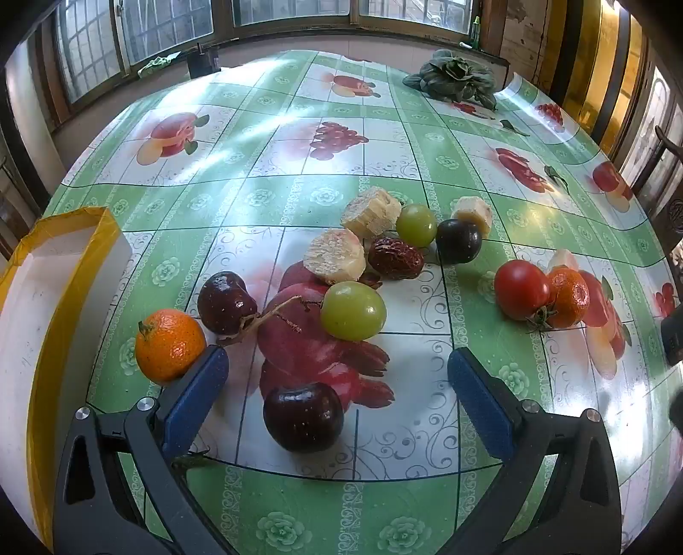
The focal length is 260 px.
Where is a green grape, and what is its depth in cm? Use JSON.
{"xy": [353, 311], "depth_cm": 10.8}
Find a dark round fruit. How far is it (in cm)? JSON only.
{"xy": [459, 240], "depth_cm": 13.6}
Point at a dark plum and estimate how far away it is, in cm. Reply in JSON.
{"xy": [303, 416], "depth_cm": 8.1}
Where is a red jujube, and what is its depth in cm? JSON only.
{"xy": [396, 258], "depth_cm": 13.1}
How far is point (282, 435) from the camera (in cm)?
8.0
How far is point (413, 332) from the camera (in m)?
0.122
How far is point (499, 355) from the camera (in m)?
0.113
